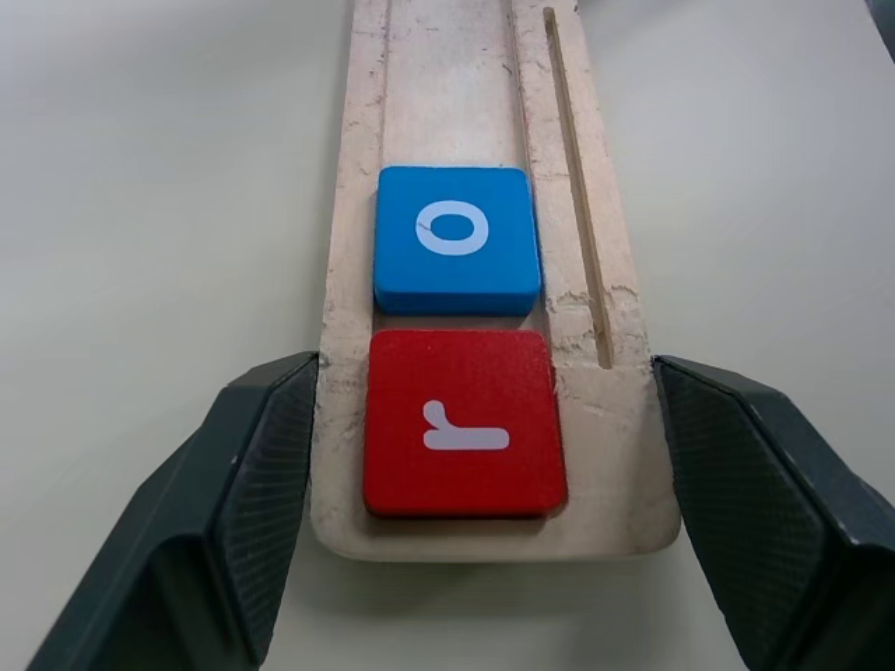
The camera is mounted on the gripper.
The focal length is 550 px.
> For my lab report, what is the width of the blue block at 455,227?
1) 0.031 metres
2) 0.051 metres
1) 0.031 metres
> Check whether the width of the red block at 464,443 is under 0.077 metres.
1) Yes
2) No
1) Yes
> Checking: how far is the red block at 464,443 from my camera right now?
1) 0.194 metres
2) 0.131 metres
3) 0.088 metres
3) 0.088 metres
